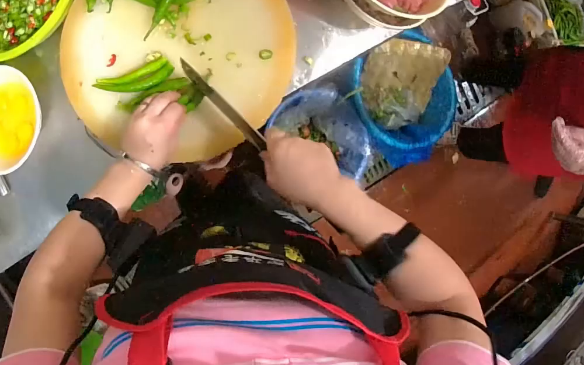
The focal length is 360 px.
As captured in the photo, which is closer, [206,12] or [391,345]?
[391,345]

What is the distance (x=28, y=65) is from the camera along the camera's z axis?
18.08 inches

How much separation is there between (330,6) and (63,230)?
0.507 meters

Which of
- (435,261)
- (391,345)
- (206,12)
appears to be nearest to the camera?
(391,345)

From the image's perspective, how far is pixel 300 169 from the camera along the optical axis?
405mm

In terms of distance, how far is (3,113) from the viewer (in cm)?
42.4

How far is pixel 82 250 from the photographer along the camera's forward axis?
33.3 cm

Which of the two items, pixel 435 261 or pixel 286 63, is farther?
pixel 286 63

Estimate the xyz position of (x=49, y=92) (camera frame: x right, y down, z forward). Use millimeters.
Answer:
(-391, -152, 478)

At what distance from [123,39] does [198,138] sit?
19.2 centimetres

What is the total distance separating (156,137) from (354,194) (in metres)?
0.249

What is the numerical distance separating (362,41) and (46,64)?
1.750 ft

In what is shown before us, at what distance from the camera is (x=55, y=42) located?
0.460 metres

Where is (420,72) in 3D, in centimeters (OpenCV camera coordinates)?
(42.4, -34.2, 106.4)

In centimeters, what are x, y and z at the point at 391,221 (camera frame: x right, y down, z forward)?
(11.1, 4.2, 38.7)

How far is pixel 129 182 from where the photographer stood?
0.410 metres

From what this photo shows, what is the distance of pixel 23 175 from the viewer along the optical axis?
1.579ft

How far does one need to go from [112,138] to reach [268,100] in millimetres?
238

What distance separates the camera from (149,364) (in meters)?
0.197

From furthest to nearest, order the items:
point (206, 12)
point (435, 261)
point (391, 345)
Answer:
1. point (206, 12)
2. point (435, 261)
3. point (391, 345)

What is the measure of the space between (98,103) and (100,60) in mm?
68

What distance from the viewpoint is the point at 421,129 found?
3.650 ft
